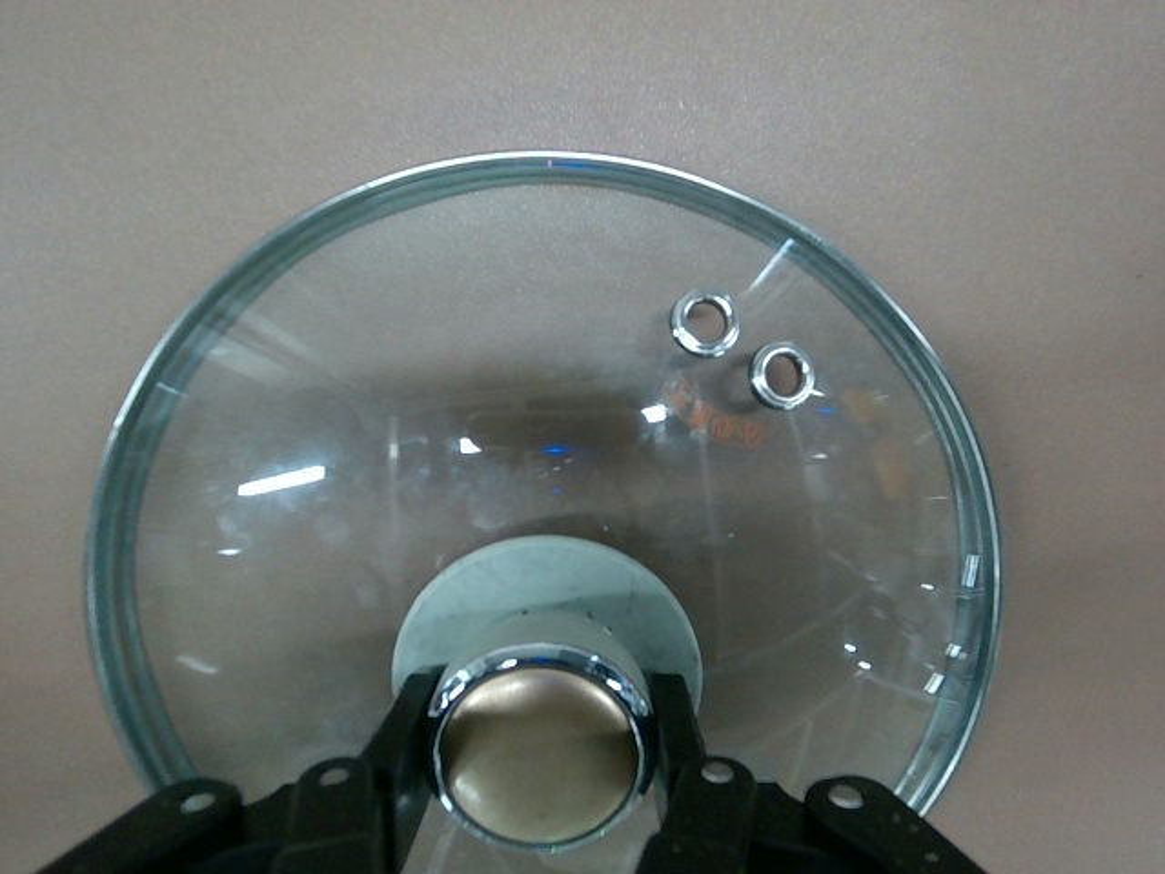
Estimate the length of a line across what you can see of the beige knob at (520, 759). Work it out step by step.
Actual span ≈ 3.7 cm
Edges: (443, 775), (634, 737)
Apparent span = √((634 − 443)² + (775 − 737)²) = 195 px
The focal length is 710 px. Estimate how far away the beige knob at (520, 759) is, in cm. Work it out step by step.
Depth = focal length × actual span / apparent span = 710 × 3.7 / 195 = 13.5 cm
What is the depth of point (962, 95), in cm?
16.8
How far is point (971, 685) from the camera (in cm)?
19.5
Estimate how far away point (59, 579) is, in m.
0.189
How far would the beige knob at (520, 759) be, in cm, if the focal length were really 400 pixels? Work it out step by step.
Depth = focal length × actual span / apparent span = 400 × 3.7 / 195 = 7.6 cm
